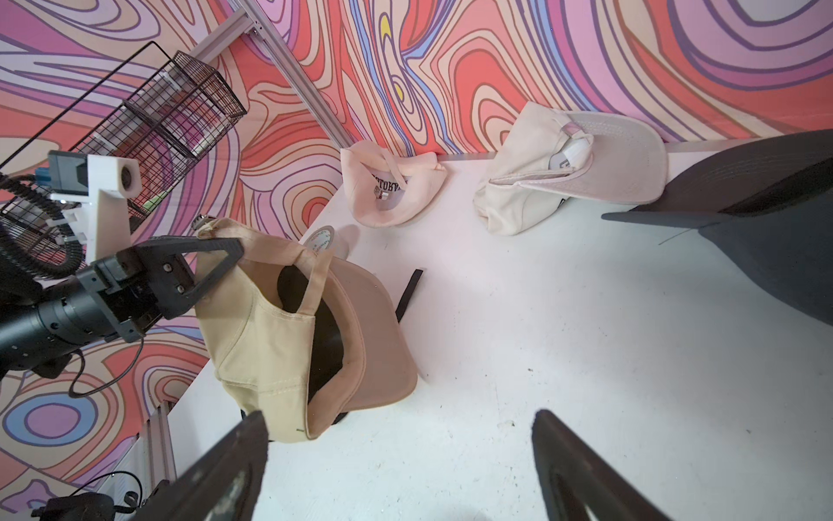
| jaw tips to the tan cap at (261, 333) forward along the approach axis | 14.9 cm. |
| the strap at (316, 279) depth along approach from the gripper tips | 16.8 cm. |
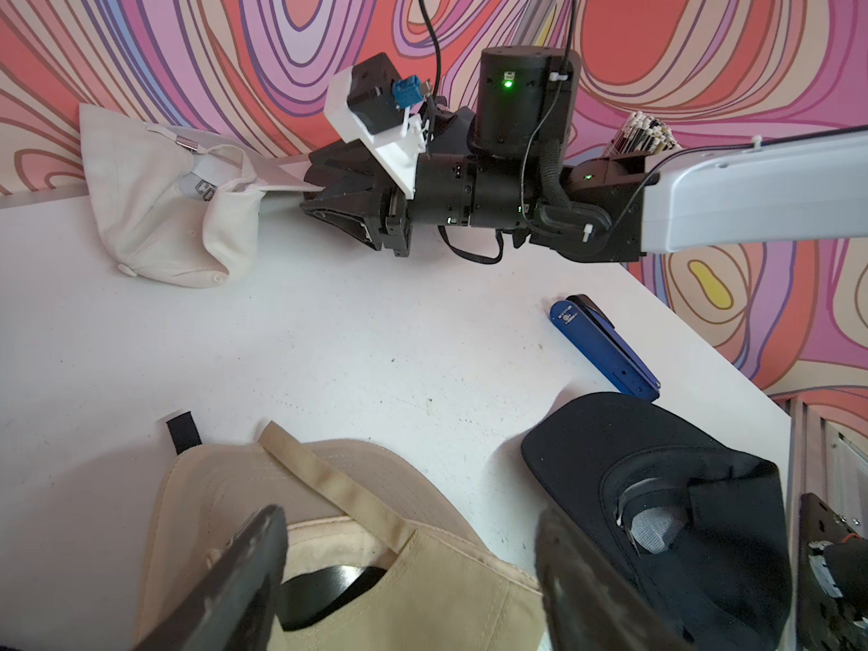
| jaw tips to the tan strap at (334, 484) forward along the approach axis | 11.1 cm. |
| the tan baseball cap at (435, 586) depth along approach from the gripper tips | 6.2 cm. |
